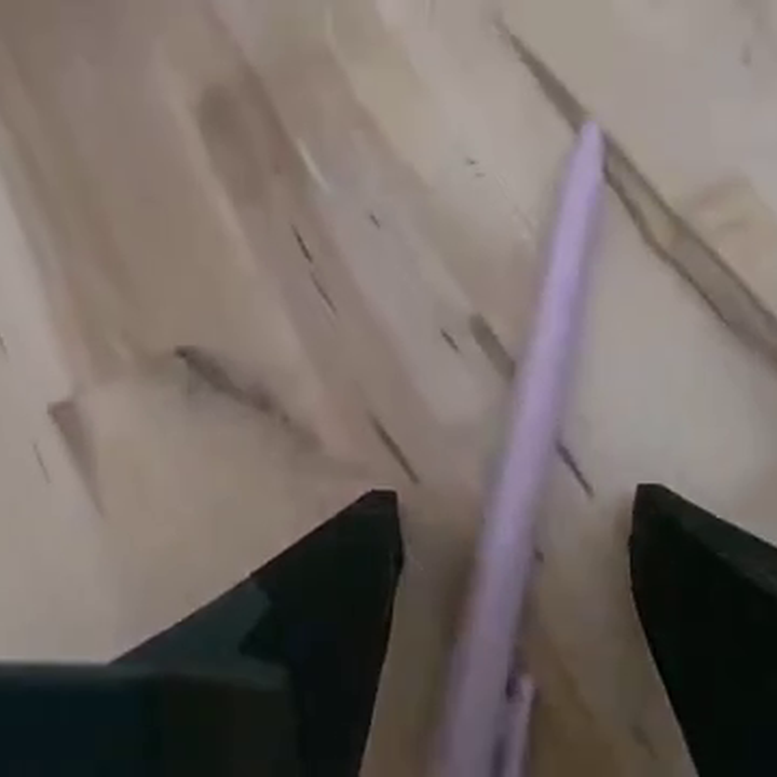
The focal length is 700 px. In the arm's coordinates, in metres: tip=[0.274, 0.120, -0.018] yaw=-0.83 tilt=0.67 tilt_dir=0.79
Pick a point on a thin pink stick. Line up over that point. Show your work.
Thin pink stick: pixel (486, 650)
Spot straight below the gripper: (511, 512)
Offset right in the picture ~ -0.004 m
Offset up in the picture ~ -0.021 m
Picture right, in the arm's axes = (cos(yaw), sin(yaw)) = (cos(-0.83), sin(-0.83)) = (0.675, -0.738)
Picture up, in the arm's axes = (-sin(yaw), cos(yaw)) = (0.738, 0.675)
Move = offset right * picture right + offset up * picture up = -0.004 * (0.675, -0.738) + (-0.021) * (0.738, 0.675) = (-0.018, -0.011) m
Goal = tip + move = (0.274, 0.120) + (-0.018, -0.011) = (0.256, 0.109) m
Distance to move = sqrt((-0.018)**2 + (-0.011)**2) = 0.021 m
Lined up before the move (within 0.02 m)? 0.021 >= 0.02, so no
